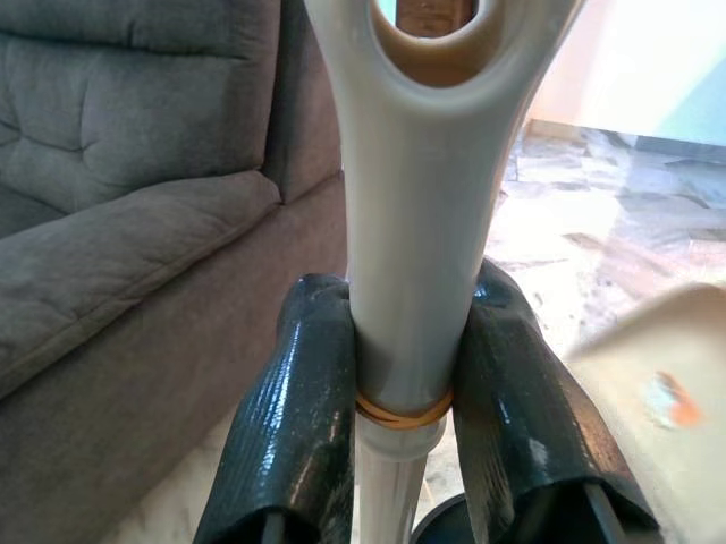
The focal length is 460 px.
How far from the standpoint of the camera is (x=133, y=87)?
0.754 metres

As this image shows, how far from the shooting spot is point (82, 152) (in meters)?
0.826

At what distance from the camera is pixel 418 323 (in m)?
0.073

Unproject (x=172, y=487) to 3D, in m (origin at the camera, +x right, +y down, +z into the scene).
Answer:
(-0.366, 0.412, 0.873)

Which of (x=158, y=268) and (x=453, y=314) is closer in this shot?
(x=453, y=314)

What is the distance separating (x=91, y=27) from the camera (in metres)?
0.767

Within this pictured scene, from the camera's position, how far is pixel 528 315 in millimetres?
93

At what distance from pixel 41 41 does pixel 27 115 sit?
139 millimetres

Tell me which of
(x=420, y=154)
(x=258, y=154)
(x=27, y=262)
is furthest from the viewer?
(x=258, y=154)

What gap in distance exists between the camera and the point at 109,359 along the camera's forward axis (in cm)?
57.3

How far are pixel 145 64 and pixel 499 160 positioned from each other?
835 mm

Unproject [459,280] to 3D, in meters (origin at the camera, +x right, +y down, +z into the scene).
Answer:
(0.014, 0.002, 0.070)

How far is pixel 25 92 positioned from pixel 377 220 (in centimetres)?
110.0

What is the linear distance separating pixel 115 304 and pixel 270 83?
16.93 inches

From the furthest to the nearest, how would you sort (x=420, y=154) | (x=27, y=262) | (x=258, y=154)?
(x=258, y=154), (x=27, y=262), (x=420, y=154)

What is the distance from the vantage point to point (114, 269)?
570 millimetres

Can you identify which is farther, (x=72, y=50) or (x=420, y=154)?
(x=72, y=50)

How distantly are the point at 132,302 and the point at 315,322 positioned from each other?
0.586m

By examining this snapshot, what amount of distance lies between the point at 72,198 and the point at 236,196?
1.130ft

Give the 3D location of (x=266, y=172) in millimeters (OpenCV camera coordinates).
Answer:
(-178, -172, 819)

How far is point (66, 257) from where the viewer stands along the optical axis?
559mm

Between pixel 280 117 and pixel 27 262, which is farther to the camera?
pixel 280 117

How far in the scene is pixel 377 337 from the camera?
0.253 feet
